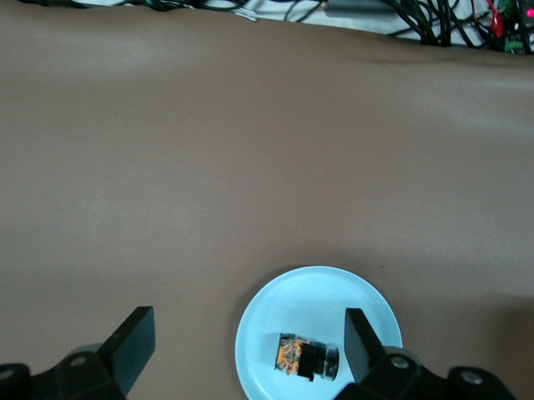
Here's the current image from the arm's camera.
How far should the end effector advance along its axis to be level with the blue plate located at (304, 302)?
Options: 208 millimeters | 379 millimeters | 114 millimeters | 63 millimeters
Answer: 208 millimeters
I need to center on the blue plate located at (304, 302). Shift left or right?
Options: left | right
Answer: right
